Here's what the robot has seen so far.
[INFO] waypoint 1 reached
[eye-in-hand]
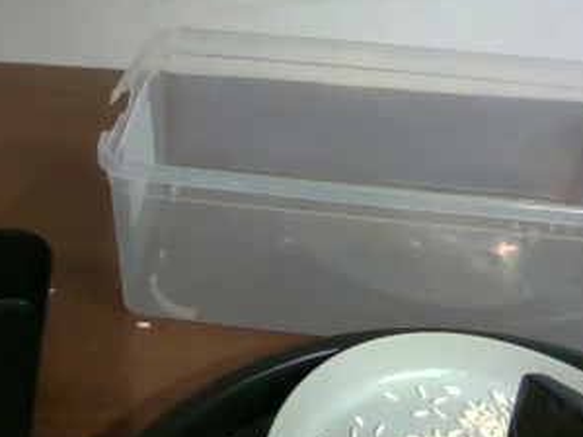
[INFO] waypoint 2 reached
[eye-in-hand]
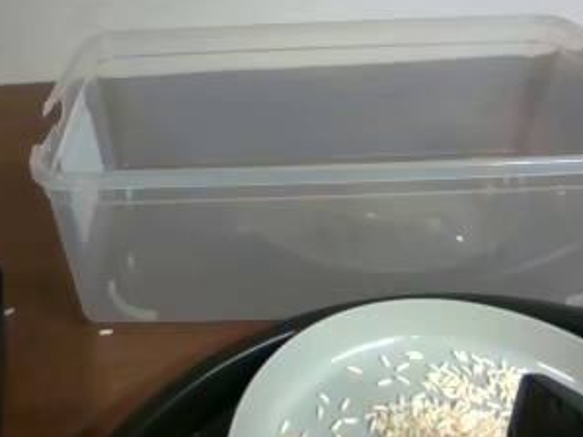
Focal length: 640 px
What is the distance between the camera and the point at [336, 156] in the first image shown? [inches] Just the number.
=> 18.5
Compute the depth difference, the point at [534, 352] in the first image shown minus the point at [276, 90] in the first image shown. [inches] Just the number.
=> -4.7
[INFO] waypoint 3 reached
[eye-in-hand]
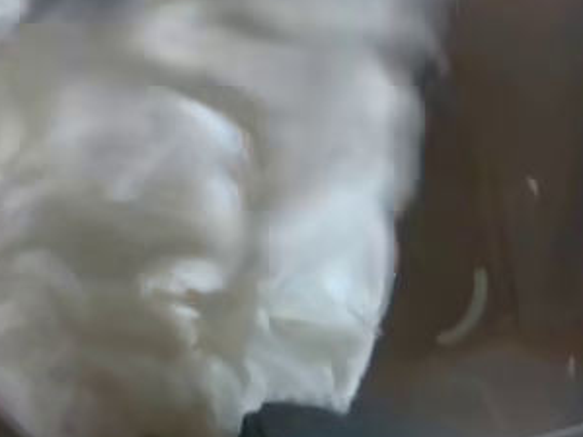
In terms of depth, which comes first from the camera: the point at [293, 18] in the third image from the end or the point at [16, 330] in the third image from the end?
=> point at [16, 330] in the third image from the end
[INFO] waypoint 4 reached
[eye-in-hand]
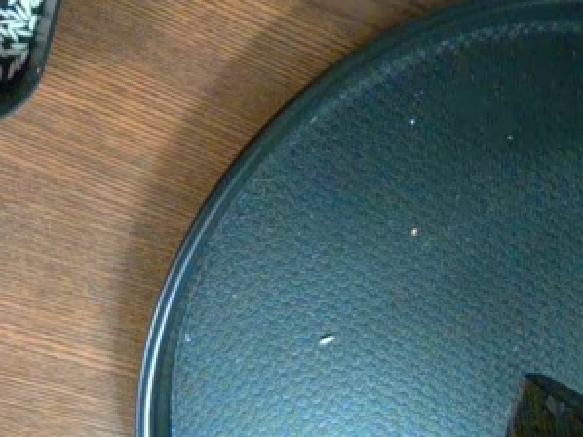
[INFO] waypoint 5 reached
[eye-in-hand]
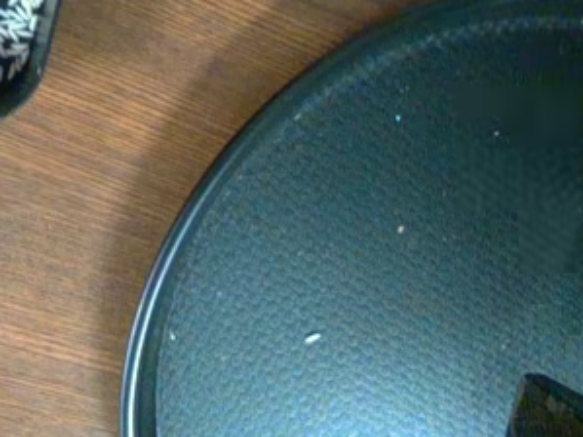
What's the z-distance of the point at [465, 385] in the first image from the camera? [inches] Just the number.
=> 12.4
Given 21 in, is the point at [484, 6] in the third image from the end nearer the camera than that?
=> Yep.
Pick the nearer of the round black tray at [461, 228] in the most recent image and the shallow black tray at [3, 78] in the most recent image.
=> shallow black tray
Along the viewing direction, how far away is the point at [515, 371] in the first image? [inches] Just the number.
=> 12.4
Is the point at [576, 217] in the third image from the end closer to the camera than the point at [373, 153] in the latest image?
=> Nope.
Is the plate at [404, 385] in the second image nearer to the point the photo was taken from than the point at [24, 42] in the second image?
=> Yep.
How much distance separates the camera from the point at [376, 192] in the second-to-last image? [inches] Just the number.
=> 10.9
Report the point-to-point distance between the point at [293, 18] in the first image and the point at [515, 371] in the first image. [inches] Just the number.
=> 15.2
